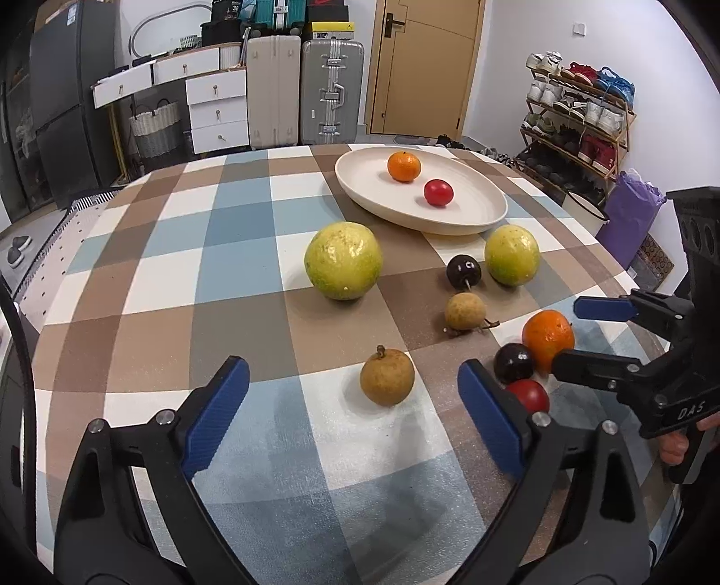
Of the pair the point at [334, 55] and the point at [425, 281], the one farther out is the point at [334, 55].
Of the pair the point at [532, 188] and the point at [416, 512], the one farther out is the point at [532, 188].
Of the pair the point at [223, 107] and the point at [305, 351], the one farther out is the point at [223, 107].
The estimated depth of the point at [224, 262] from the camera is 8in.
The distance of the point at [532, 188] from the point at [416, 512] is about 20in.
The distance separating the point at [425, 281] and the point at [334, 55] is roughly 61in.
